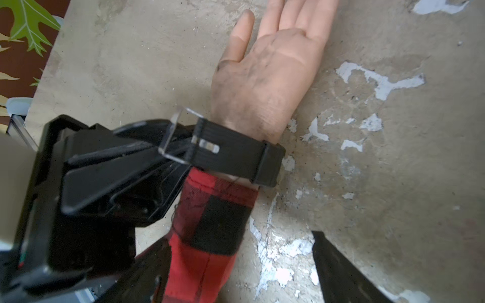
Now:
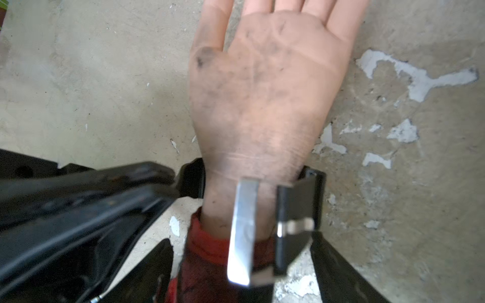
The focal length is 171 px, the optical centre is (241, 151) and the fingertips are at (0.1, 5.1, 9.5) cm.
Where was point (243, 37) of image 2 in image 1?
[251, 52]
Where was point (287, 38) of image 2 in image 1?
[274, 45]
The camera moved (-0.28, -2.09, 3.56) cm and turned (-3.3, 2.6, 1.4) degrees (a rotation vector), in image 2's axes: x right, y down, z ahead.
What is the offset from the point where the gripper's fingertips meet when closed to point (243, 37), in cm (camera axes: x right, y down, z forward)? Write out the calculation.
Match in image 1: (251, 52)
Lens distortion: small
Without the rotation = (251, 52) rotated by (3.3, -2.6, -1.4) degrees = (241, 38)
Shift in x = 241 - 243 = -2 px, too small to triangulate
Depth: about 9.8 cm
Right of the camera: about 0.1 cm
Down from the camera: about -6.1 cm
From the fingertips = (right, down, depth) - fingertips = (0.1, -6.1, 9.8) - (0.1, 5.1, 9.5) = (0.0, -11.2, 0.3) cm
Between the fingers? no
